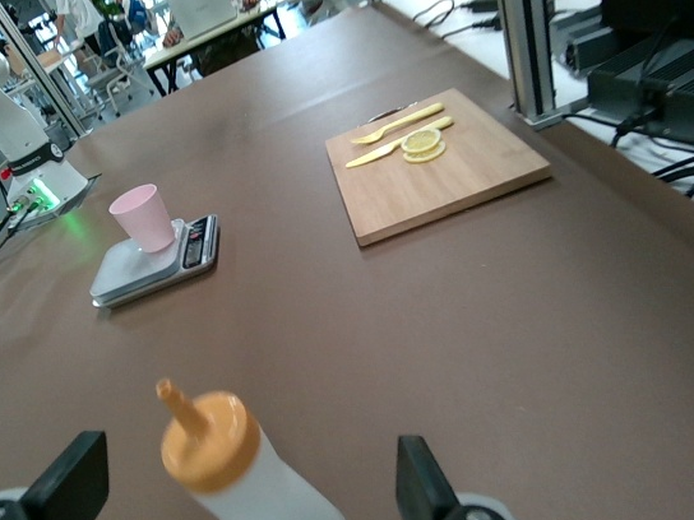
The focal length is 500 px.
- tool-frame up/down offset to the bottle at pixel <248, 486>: 6.9 cm down
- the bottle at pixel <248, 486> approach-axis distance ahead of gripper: 9.1 cm
